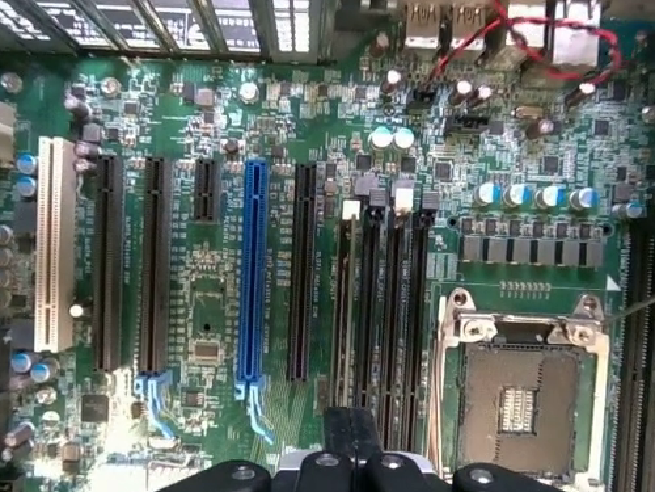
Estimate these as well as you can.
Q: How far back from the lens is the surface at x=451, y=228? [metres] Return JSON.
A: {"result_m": 0.219}
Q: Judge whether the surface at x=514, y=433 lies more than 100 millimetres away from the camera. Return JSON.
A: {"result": true}
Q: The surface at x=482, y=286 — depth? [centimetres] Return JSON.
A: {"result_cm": 21.9}
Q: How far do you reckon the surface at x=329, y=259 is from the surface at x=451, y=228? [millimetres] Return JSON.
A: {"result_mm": 53}
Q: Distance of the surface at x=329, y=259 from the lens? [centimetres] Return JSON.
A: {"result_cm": 21.6}
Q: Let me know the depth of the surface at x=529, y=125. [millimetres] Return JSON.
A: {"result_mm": 221}
